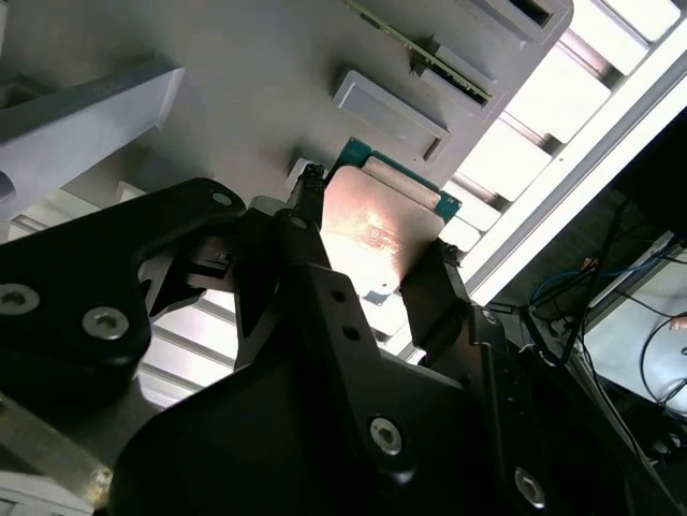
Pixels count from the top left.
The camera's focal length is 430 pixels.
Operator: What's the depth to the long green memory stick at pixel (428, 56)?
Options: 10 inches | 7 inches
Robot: 7 inches
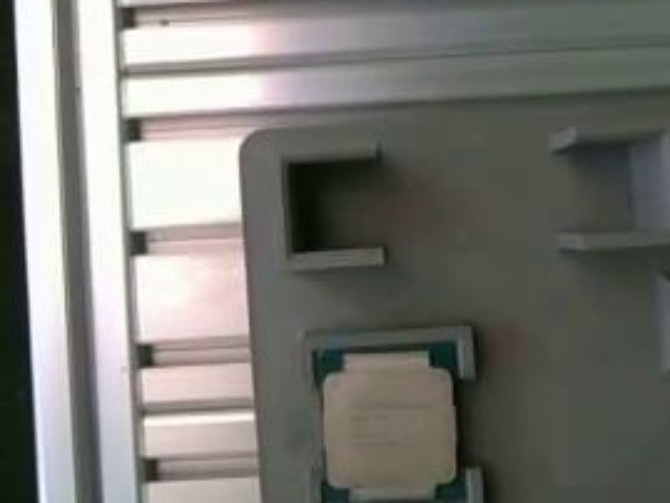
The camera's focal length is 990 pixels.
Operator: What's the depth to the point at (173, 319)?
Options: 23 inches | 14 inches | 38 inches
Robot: 14 inches
